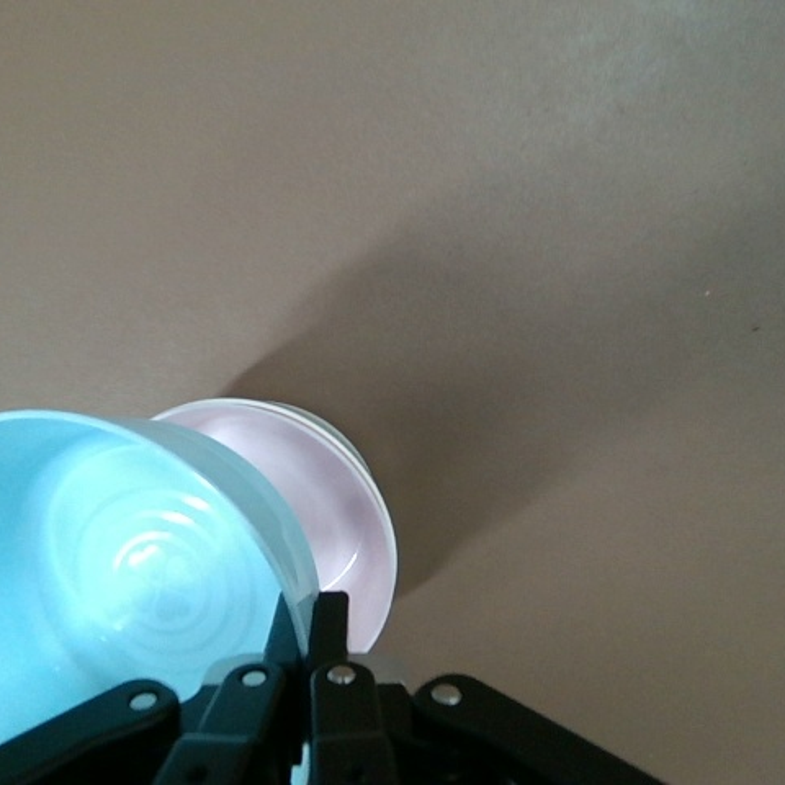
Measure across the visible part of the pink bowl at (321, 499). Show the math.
Real size: about 10.4 cm
Opposite edges: (226, 398), (394, 597)
Size in the image = sqrt((394 - 226)^2 + (597 - 398)^2) = 260 px
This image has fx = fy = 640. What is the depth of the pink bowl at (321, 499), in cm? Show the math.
Distance = focal length * real size / size in the image = 640 * 10.4 / 260 = 25.6 cm
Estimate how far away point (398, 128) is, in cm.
24.4
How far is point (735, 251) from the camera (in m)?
0.232
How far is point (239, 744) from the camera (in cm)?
9.1
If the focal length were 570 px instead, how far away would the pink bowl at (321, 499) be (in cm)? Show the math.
Distance = focal length * real size / size in the image = 570 * 10.4 / 260 = 22.8 cm
